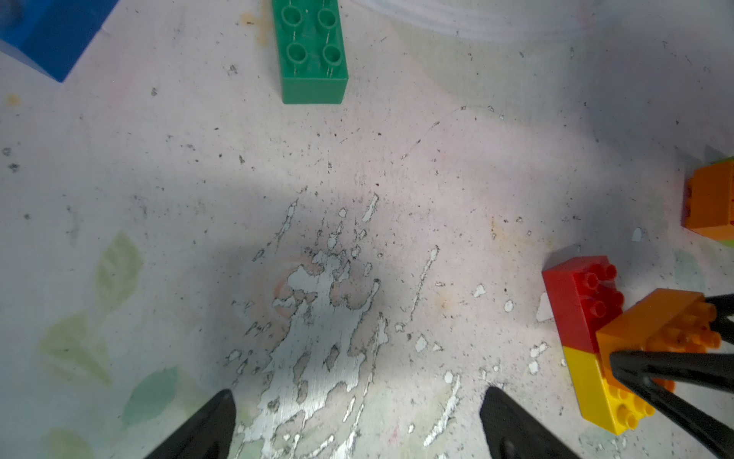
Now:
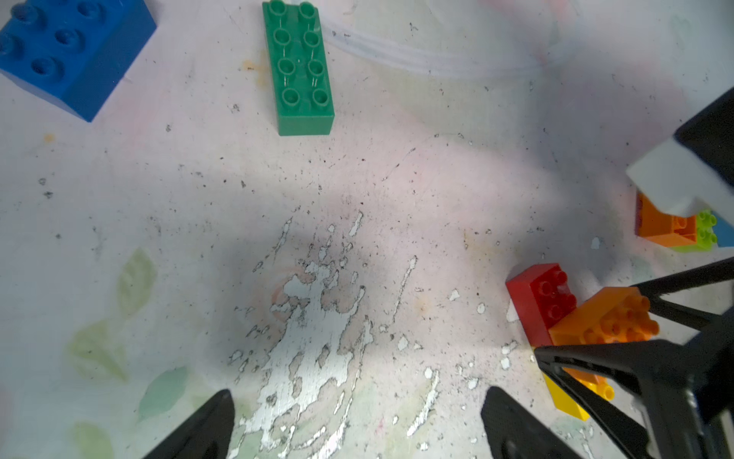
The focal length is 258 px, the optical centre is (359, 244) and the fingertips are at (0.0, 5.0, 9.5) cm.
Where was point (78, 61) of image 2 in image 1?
[40, 4]
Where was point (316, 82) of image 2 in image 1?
[327, 37]
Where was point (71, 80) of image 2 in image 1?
[32, 26]
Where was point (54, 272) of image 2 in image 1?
[23, 258]
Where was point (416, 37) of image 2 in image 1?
out of view
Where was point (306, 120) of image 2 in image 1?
[315, 84]
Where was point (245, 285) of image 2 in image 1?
[244, 276]
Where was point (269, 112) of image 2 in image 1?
[271, 76]
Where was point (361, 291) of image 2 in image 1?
[375, 285]
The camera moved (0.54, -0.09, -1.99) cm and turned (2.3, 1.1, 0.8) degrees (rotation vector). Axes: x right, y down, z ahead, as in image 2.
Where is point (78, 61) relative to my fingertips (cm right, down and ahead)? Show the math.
Match in image 1: (40, 4)
Lens distortion: small
Without the rotation = (40, 4) rotated by (-2.3, -1.1, -0.8) degrees = (36, 22)
Shift in x = 36 − 78 = -42 px
Pixels from centre = 36 − 359 = -323 px
Depth = (focal length × move right − pixels from centre × move ahead) / shift = (258 × 0.54 − (-323) × (-1.99)) / (-42) = (139.32 − 642.77) / (-42) = -503.45 / (-42) = 12.0 cm
Right of the camera ≈ -13.0 cm
Down from the camera ≈ -8.0 cm
Offset = (right, down, depth) − fingertips = (-13.0, -8.0, 12.0) − (0.0, 5.0, 9.5) = (-13.0, -13.0, 2.5) cm
Between the fingers? no
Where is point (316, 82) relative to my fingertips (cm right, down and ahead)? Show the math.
Match in image 1: (327, 37)
Lens distortion: small
Without the rotation = (327, 37) rotated by (-2.3, -1.1, -0.8) degrees = (320, 53)
Shift in y = 53 − 82 = -29 px
Pixels from centre = 53 − 244 = -191 px
Depth = (focal length × move down − pixels from centre × move ahead) / shift = (258 × (-0.09) − (-191) × (-1.99)) / (-29) = (-23.22 − 380.09) / (-29) = -403.31 / (-29) = 13.9 cm
Right of the camera ≈ -2.3 cm
Down from the camera ≈ -8.2 cm
Offset = (right, down, depth) − fingertips = (-2.3, -8.2, 13.9) − (0.0, 5.0, 9.5) = (-2.3, -13.2, 4.4) cm
Between the fingers? no
